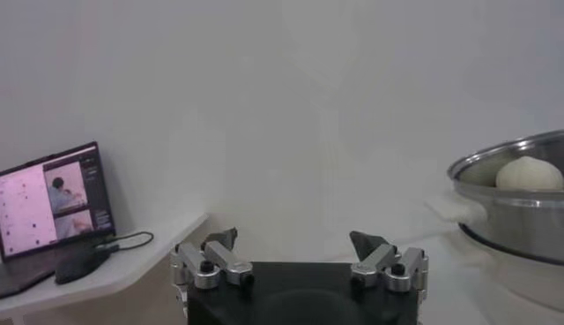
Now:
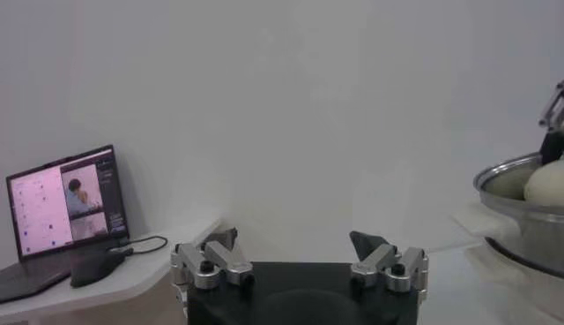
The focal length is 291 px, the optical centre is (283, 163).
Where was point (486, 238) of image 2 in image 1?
[460, 224]
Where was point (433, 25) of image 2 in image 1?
[412, 20]
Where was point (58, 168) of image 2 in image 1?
[41, 166]
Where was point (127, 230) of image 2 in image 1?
[113, 226]
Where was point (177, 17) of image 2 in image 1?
[159, 12]
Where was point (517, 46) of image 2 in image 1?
[492, 40]
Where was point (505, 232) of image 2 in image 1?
[474, 217]
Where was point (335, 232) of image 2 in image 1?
[324, 226]
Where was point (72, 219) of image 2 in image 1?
[56, 217]
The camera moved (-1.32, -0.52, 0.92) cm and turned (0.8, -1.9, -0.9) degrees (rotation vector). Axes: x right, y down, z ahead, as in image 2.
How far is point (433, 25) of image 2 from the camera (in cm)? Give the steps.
Same point in image 1: (412, 20)
Lens distortion: small
With the camera's turn undone = (412, 20) rotated by (-0.8, 1.9, 0.9) degrees = (425, 25)
Disparity in x = 425 − 433 = -8 px, too small to triangulate
Depth by eye ≈ 61.8 cm
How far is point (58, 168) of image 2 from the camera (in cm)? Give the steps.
Same point in image 1: (41, 166)
Lens distortion: small
With the camera's turn undone = (41, 166) rotated by (-0.8, 1.9, 0.9) degrees = (57, 166)
Disparity in y = 166 − 168 = -2 px, too small to triangulate
Depth by eye ≈ 77.7 cm
